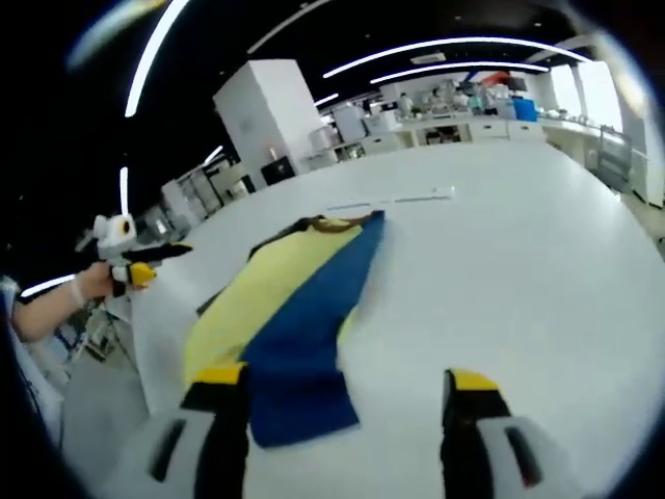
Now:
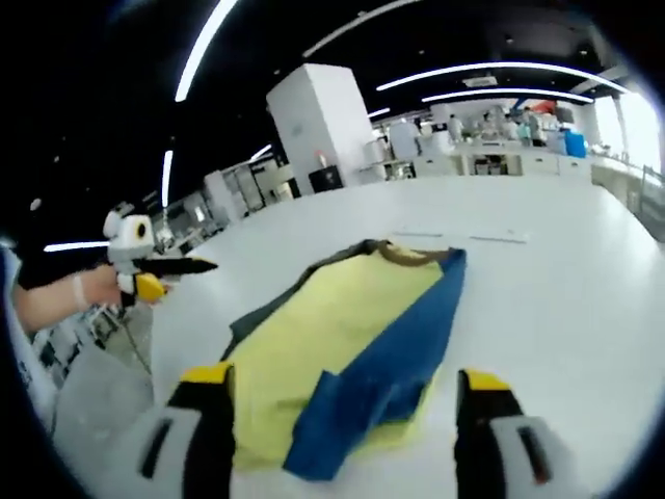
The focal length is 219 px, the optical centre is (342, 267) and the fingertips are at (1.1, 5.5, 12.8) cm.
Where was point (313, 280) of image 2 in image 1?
[254, 258]
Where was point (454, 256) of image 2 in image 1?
[374, 216]
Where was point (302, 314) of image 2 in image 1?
[245, 286]
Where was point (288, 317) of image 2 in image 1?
[232, 293]
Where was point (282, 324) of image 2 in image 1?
[227, 300]
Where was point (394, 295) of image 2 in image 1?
[318, 258]
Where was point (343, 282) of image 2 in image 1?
[278, 256]
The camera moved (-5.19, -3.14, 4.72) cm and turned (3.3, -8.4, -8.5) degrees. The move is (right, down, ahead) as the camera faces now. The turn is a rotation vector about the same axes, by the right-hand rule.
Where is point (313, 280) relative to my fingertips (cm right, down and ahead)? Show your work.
Same point in image 1: (254, 258)
Lens distortion: too large to triangulate
Estimated depth ≈ 32.8 cm
Right of the camera = (x - centre x) * depth / focal length = (313 - 342) * 32.8 / 219 = -4.3 cm
Down from the camera = (y - centre y) * depth / focal length = (280 - 267) * 32.8 / 219 = 1.9 cm
Offset = (right, down, depth) - fingertips = (-4.3, 1.9, 32.8) - (1.1, 5.5, 12.8) = (-5.4, -3.6, 20.0) cm
Between the fingers? no
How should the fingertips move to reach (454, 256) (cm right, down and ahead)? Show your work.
Same point in image 1: (374, 216)
Lens distortion: too large to triangulate
Estimated depth ≈ 29.8 cm
Right of the camera ≈ 16.8 cm
Down from the camera ≈ -1.7 cm
Offset = (right, down, depth) - fingertips = (16.8, -1.7, 29.8) - (1.1, 5.5, 12.8) = (15.7, -7.2, 17.0) cm
Between the fingers? no
